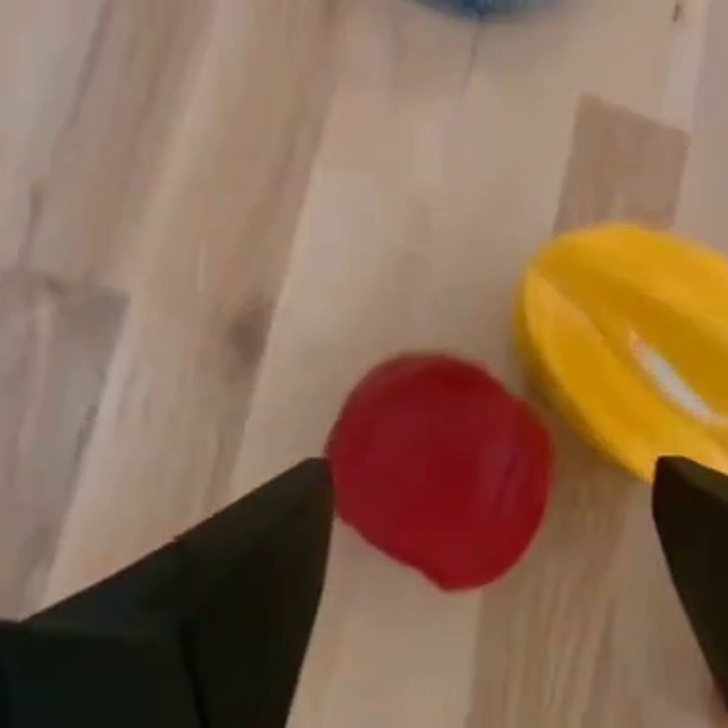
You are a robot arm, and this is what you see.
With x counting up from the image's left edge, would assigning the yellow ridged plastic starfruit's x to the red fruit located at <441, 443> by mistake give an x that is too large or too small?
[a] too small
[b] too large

b

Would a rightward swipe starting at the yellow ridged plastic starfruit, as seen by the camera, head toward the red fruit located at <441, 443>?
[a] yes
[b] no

b

